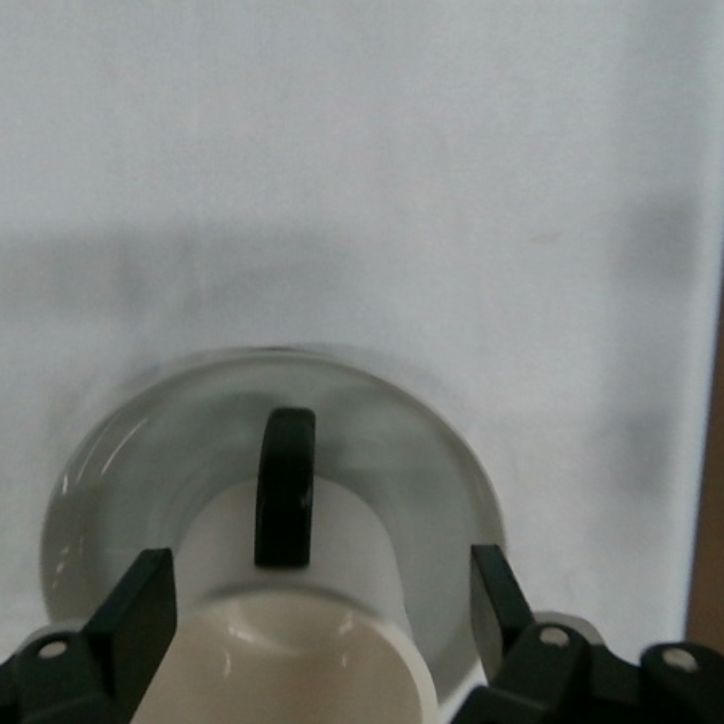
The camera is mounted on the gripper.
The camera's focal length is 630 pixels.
Would a ruler show the dark handle at (285, 483) as wider than 35 millimetres?
=> no
Quick one: depth of the dark handle at (285, 483) (mm)? Leave out the unit.
=> 186
Estimate the distance that separates the dark handle at (285, 483) and the mug at (312, 636). Measure in mm. Leave out the unit.
=> 61
